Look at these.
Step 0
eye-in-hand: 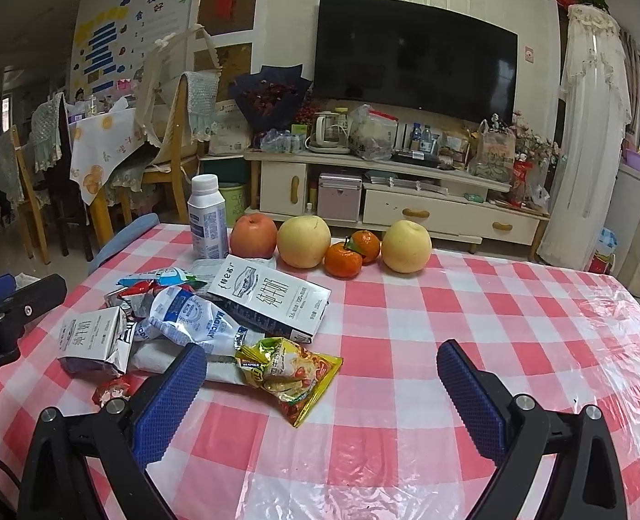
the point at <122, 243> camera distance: 18 inches
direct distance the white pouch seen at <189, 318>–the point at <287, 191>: 51 inches
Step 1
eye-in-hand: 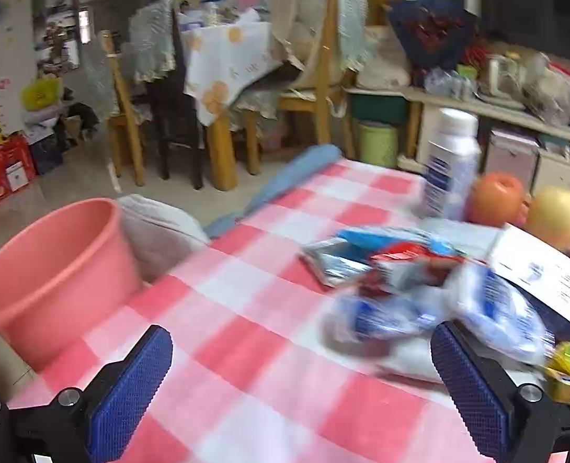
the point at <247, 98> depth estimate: 55 inches
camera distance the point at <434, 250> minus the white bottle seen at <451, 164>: -3 inches
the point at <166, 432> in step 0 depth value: 3 inches
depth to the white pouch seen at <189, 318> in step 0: 9 inches
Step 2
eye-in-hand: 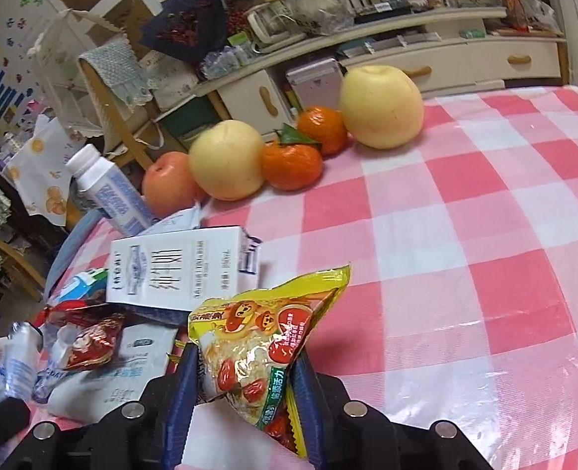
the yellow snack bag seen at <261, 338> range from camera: 4 inches
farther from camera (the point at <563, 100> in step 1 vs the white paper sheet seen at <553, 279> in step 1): the point at <563, 100> in step 1
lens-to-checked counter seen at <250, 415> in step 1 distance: 7 inches
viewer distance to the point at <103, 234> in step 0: 46 inches
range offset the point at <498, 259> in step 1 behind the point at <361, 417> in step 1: 2 inches
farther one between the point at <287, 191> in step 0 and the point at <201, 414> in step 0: the point at <287, 191> in step 0
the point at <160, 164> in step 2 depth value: 13 inches
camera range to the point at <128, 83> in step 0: 44 inches
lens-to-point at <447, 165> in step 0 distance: 54 inches
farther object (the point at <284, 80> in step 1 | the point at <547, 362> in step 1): the point at <284, 80> in step 1
